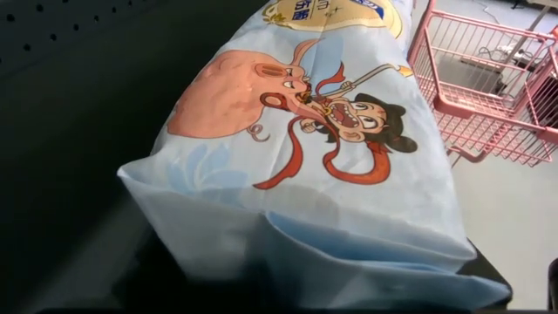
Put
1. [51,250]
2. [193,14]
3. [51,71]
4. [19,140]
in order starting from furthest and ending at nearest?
[193,14] → [51,71] → [19,140] → [51,250]

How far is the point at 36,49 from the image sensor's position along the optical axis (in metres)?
0.24

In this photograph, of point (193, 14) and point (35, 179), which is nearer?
point (35, 179)

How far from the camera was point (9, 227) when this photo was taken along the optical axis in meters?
0.16

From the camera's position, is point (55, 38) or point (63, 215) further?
point (55, 38)

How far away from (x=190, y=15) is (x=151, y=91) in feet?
0.51

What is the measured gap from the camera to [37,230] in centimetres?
16.1

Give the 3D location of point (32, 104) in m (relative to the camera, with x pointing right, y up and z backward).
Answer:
(-0.189, 0.045, -0.216)

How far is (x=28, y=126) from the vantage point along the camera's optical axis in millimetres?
203

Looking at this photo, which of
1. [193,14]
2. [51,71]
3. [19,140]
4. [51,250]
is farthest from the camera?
[193,14]

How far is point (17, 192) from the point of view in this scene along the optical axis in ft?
0.57

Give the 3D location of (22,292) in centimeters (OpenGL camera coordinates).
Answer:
(-12.9, -6.5, -14.1)

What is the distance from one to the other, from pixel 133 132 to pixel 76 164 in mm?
45

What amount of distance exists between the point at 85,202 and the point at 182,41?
0.684 ft

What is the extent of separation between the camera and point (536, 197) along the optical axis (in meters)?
1.42

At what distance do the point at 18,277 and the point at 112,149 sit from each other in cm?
9.1

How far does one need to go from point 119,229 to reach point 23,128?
4.47 inches

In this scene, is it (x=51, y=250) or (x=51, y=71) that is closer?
(x=51, y=250)

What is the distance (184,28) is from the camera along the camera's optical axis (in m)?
0.33

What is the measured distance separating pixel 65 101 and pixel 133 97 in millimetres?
49

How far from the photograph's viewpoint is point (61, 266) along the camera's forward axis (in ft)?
0.50

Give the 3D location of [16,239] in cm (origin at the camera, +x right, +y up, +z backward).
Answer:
(-14.6, -4.2, -15.6)

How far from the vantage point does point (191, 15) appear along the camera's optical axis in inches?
13.79
